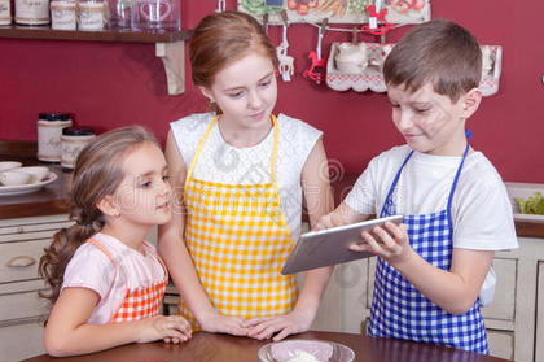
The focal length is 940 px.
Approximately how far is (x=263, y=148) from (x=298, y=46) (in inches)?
39.3

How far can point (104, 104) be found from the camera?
313cm

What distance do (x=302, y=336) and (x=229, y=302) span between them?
0.33m

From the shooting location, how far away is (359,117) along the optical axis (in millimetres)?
2899

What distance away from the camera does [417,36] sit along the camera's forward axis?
5.40ft

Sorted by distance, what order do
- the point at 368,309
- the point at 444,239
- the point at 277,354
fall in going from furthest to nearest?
the point at 368,309, the point at 444,239, the point at 277,354

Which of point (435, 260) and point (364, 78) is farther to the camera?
point (364, 78)

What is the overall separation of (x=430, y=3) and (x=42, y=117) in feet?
4.19

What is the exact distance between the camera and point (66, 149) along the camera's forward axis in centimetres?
291

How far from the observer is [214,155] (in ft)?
6.53

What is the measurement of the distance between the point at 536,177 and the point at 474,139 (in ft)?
0.70

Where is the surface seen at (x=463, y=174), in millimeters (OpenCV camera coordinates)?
(351, -12, 1732)

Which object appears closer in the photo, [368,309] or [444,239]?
[444,239]

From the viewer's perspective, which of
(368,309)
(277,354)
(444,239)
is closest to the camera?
(277,354)

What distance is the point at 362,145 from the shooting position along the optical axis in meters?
2.92

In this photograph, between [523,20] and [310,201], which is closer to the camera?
[310,201]

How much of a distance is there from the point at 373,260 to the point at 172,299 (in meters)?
0.58

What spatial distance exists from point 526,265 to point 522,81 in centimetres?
64

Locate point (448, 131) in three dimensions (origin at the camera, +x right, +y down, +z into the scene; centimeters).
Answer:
(32, -9, 170)

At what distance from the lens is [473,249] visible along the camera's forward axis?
5.44 feet

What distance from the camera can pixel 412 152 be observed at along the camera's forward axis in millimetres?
1835

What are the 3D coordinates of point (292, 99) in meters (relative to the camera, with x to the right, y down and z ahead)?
(0.06, -0.26, 2.95)

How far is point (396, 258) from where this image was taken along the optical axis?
5.07 feet
